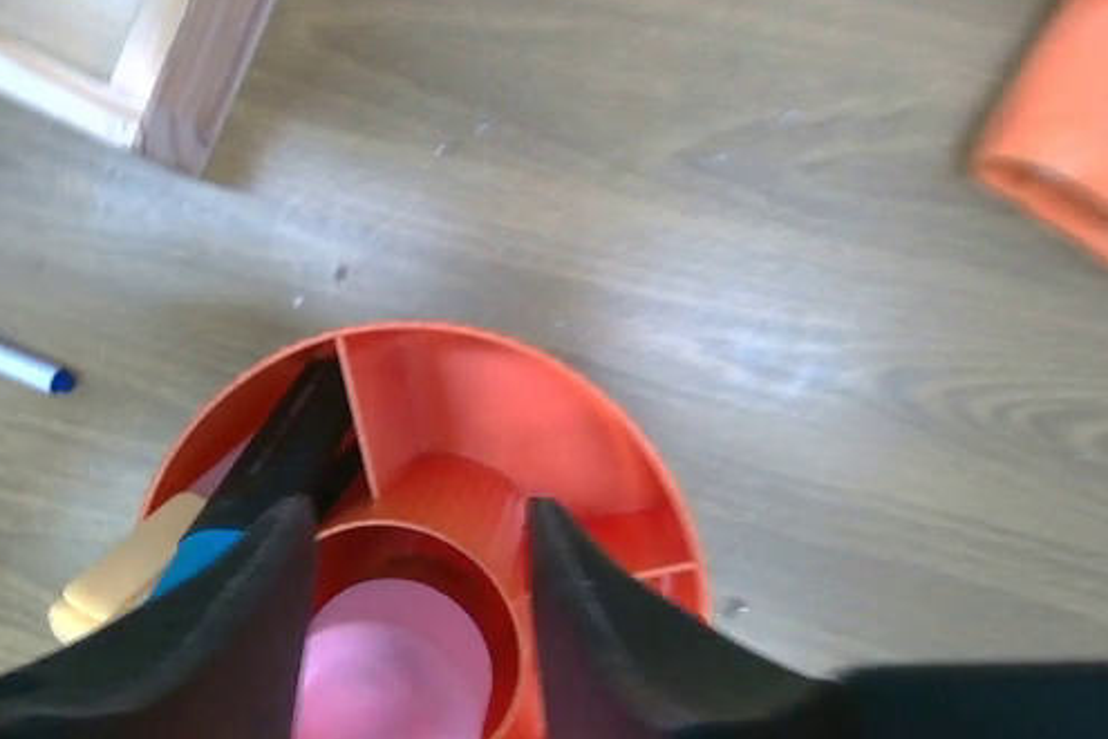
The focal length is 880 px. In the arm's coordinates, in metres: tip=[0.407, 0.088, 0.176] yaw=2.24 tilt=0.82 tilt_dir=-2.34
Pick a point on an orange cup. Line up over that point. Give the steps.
Orange cup: pixel (475, 426)
Where the gripper would land: (493, 440)
Gap right in the image ≈ -0.006 m
Gap up in the image ≈ 0.005 m
Image right, in the arm's axes = (cos(yaw), sin(yaw)) = (cos(2.24), sin(2.24)) = (-0.620, 0.784)
Image up, in the arm's axes = (-sin(yaw), cos(yaw)) = (-0.784, -0.620)
Move = gap right * image right + gap up * image up = -0.006 * (-0.620, 0.784) + 0.005 * (-0.784, -0.620) = (0.000, -0.008) m
New position = tip + move = (0.407, 0.088) + (0.000, -0.008) = (0.407, 0.080) m
Distance to move = sqrt(0.000^2 + (-0.008)^2) = 0.008 m
Already lined up (within 0.02 m)? 0.008 < 0.02, so yes
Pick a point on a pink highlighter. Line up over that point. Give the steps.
Pink highlighter: pixel (395, 679)
Where the gripper would land: (493, 440)
Gap right in the image ≈ -0.006 m
Gap up in the image ≈ -0.031 m
Image right, in the arm's axes = (cos(yaw), sin(yaw)) = (cos(2.24), sin(2.24)) = (-0.620, 0.784)
Image up, in the arm's axes = (-sin(yaw), cos(yaw)) = (-0.784, -0.620)
Move = gap right * image right + gap up * image up = -0.006 * (-0.620, 0.784) + (-0.031) * (-0.784, -0.620) = (0.028, 0.015) m
New position = tip + move = (0.407, 0.088) + (0.028, 0.015) = (0.435, 0.103) m
Distance to move = sqrt(0.028^2 + 0.015^2) = 0.032 m
Already lined up (within 0.02 m)? 0.032 >= 0.02, so no
